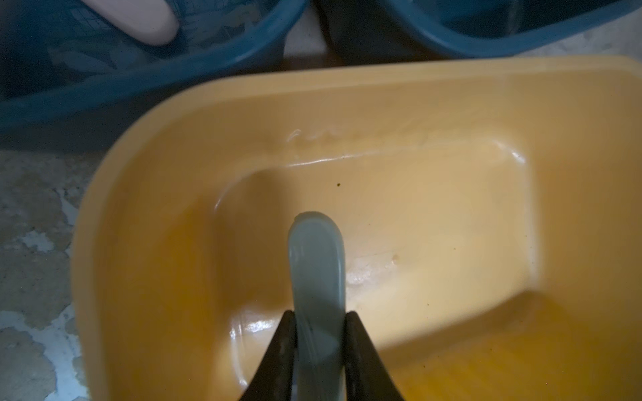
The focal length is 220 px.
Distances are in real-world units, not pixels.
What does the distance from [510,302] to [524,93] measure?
0.137m

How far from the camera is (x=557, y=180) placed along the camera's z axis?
146 millimetres

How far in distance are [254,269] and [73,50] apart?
0.434 feet

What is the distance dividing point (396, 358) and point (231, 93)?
16.4 cm

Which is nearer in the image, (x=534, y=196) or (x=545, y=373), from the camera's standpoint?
(x=545, y=373)

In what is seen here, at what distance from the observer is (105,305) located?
0.200 ft

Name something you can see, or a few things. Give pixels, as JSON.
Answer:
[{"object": "grey-green fruit knife", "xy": [318, 271]}, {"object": "yellow storage box", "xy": [346, 79]}]

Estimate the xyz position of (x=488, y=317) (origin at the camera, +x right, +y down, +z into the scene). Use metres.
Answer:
(0.118, 0.079, 0.157)

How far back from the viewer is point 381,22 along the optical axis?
0.082 meters

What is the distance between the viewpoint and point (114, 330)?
0.063m

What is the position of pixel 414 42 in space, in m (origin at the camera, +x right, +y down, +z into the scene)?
(0.033, -0.051, 0.079)

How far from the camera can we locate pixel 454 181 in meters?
0.149

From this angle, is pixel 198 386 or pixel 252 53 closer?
pixel 252 53

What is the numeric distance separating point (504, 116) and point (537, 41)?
0.055 metres

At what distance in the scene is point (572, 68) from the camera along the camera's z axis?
3.44 inches

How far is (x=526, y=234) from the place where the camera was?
0.529 ft

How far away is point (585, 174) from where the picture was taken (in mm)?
133
